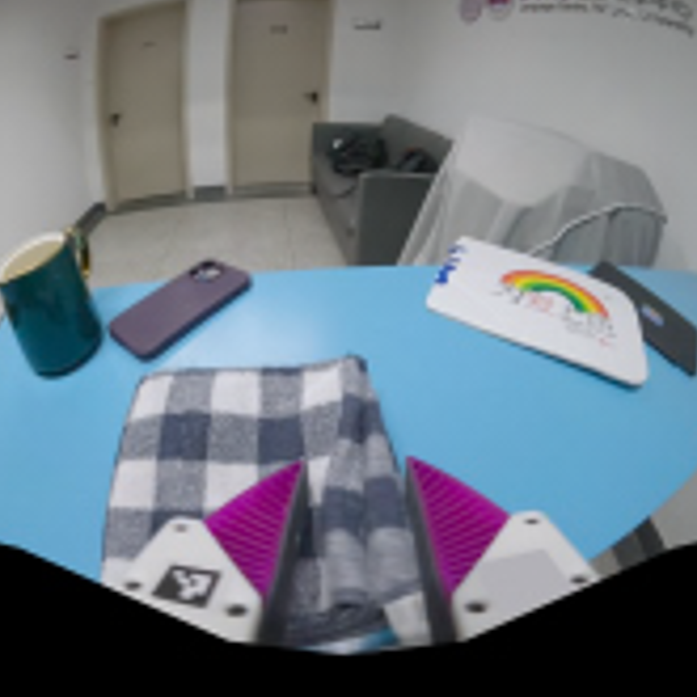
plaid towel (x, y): x=234, y=462
